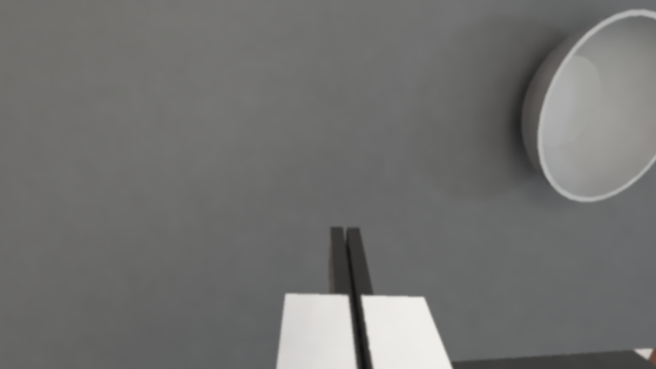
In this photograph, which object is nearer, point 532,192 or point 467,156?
point 467,156

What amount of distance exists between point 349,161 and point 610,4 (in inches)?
8.08

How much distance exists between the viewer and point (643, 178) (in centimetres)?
36.7

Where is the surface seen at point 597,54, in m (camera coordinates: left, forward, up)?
(-0.178, 0.297, 0.086)

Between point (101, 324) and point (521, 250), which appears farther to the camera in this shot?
point (521, 250)

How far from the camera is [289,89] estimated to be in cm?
24.2

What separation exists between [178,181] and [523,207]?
246 mm

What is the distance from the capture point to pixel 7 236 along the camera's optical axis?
8.53 inches

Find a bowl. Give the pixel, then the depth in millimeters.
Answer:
(606, 104), 315 millimeters

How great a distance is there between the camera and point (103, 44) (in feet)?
0.670

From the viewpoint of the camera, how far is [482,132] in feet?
0.971

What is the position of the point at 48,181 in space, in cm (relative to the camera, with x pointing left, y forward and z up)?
(13.8, 21.5, 0.1)

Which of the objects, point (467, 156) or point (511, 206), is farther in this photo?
point (511, 206)

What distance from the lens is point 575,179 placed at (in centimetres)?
30.5

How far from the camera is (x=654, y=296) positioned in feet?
1.407

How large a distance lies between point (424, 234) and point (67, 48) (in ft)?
0.773

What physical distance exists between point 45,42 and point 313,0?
0.129 meters

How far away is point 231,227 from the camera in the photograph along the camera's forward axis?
0.257 meters
